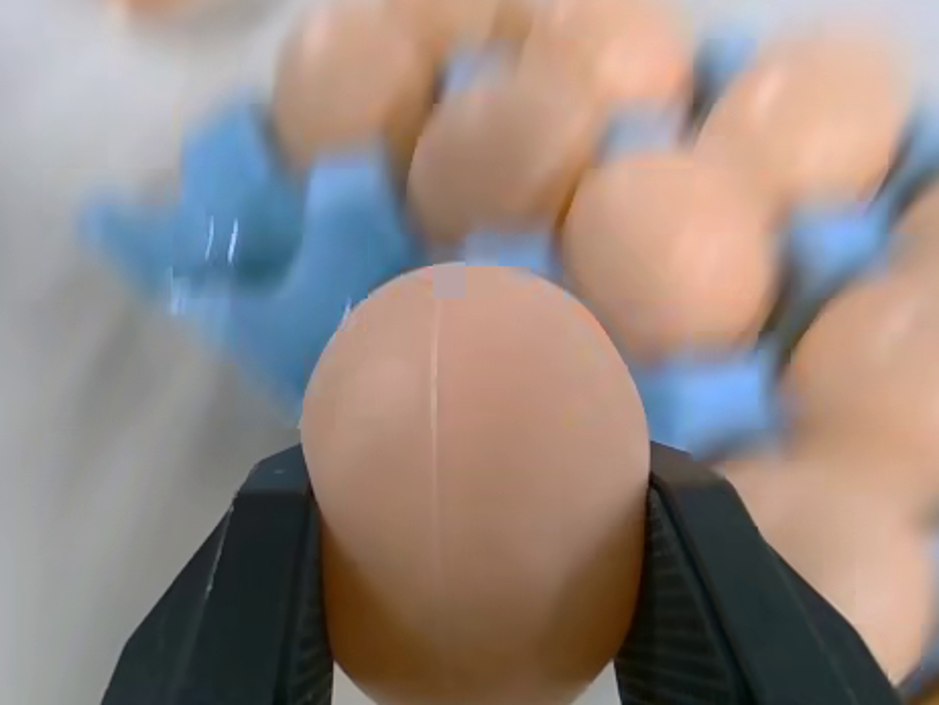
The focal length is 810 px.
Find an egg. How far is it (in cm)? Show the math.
Location: (476, 488)
Edges: (318, 500), (643, 500)
Span in the image = 643 - 318 = 325 px
True span: about 3.0 cm
Distance = focal length * true span / span in the image = 810 * 3.0 / 325 = 7.5 cm
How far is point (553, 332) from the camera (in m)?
0.077
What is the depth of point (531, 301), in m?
0.079
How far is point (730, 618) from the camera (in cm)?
6.1
